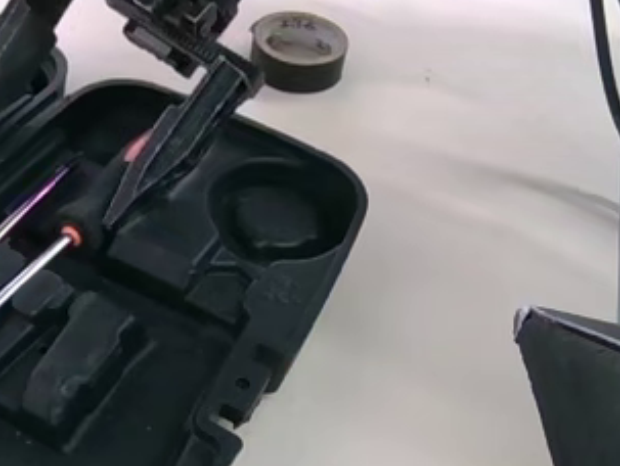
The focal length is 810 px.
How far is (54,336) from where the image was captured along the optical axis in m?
0.269

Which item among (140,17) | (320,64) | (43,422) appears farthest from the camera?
(320,64)

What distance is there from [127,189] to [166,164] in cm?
1.7

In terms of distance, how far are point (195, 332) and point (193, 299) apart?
12 millimetres

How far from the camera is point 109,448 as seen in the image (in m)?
0.249

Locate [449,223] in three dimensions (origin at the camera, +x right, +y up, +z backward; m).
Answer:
(0.060, 0.003, -0.372)

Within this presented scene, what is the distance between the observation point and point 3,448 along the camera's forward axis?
24.1 cm

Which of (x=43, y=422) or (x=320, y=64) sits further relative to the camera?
(x=320, y=64)

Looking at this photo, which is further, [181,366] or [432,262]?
[432,262]

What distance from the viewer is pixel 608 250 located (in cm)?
37.7

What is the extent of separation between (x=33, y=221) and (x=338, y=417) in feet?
0.448

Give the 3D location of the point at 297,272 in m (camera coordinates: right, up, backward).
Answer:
(-0.005, -0.015, -0.301)

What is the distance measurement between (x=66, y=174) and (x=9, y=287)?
0.070m

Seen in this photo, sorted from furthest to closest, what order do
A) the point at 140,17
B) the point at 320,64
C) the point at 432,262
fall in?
1. the point at 320,64
2. the point at 432,262
3. the point at 140,17

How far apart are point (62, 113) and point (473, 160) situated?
0.642 ft

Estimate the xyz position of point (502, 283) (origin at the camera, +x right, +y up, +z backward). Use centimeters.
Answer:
(7.9, -2.2, -35.1)

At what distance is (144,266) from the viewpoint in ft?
0.963

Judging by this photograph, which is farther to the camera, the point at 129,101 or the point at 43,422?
the point at 129,101

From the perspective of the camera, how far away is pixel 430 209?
378 millimetres

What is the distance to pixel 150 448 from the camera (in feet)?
0.825

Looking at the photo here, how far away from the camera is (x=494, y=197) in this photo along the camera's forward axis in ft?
1.282

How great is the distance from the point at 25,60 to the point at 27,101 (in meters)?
0.018

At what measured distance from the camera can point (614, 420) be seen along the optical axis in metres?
0.086
